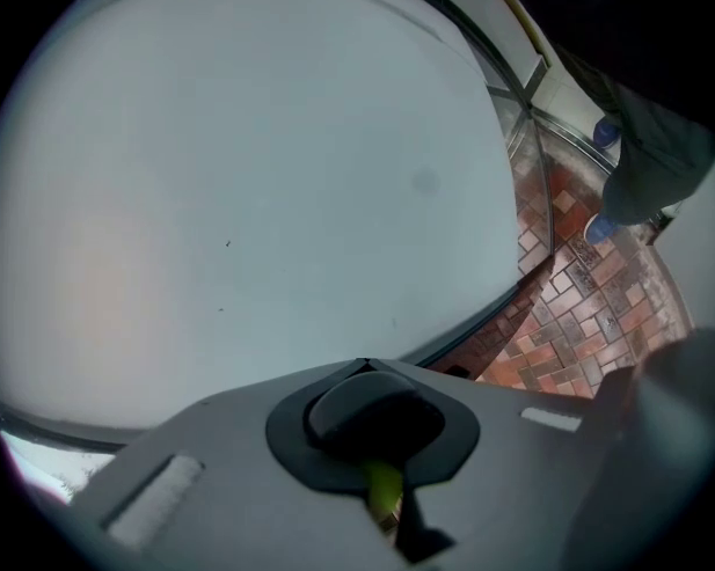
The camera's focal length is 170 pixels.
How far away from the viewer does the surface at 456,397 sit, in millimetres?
About 62mm from the camera.
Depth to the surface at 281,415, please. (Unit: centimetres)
5.9cm or so.
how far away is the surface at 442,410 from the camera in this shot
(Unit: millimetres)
It's 58mm away.
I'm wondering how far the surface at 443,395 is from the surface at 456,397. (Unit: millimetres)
Roughly 6mm.
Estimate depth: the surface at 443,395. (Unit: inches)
2.6in.
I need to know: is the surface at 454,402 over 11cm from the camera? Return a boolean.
false
